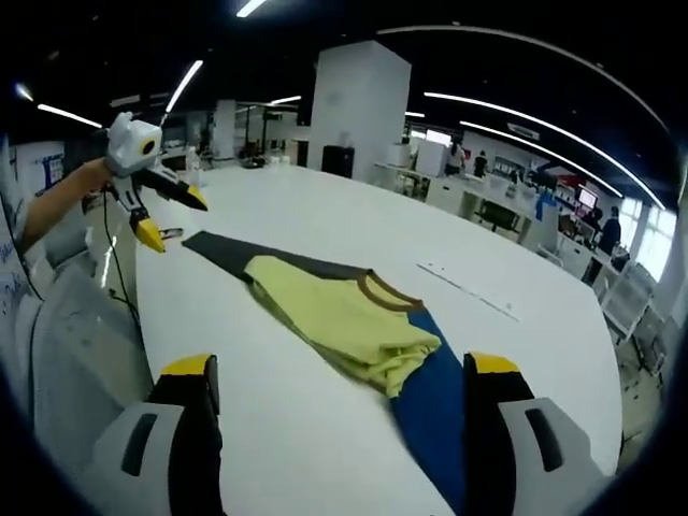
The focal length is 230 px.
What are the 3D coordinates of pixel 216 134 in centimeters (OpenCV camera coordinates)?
(-316.3, -315.4, 454.0)

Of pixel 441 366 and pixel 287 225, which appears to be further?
pixel 287 225

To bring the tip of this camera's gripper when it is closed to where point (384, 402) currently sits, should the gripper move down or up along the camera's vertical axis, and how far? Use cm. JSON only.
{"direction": "down", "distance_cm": 11.9}

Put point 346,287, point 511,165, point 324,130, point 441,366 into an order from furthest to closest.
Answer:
1. point 511,165
2. point 324,130
3. point 346,287
4. point 441,366

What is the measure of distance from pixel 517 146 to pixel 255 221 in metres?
6.986

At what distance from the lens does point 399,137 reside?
300.5cm

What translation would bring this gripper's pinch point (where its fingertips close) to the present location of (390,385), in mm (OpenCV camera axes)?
(48, 95, 108)

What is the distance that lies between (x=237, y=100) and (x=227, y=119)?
586 mm

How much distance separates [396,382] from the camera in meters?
0.240

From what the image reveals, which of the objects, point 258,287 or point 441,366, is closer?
point 441,366

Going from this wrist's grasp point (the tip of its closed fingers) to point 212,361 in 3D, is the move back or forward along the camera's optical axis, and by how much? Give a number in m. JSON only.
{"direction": "back", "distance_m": 0.034}

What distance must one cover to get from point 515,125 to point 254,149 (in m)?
6.899

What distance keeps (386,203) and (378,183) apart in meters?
2.284

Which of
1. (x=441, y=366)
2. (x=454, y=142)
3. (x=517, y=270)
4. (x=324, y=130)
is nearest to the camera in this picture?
(x=441, y=366)

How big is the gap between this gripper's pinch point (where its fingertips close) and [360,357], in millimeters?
144

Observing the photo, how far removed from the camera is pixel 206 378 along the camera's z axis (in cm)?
7.7

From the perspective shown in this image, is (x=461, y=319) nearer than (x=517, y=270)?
Yes

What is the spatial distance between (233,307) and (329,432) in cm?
24.4

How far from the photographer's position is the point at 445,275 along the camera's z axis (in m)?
0.501

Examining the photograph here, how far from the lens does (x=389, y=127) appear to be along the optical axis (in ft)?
9.266

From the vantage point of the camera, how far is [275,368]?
0.847 feet

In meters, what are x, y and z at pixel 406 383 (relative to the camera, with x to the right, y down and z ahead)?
(0.084, 0.160, 0.252)

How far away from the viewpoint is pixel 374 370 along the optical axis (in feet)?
0.837

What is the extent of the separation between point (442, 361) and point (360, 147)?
2875 mm

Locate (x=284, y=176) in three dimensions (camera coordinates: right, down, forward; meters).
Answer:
(-0.331, -0.480, 1.247)

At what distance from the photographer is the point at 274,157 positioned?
153.2 centimetres

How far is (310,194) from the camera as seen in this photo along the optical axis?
38.00 inches
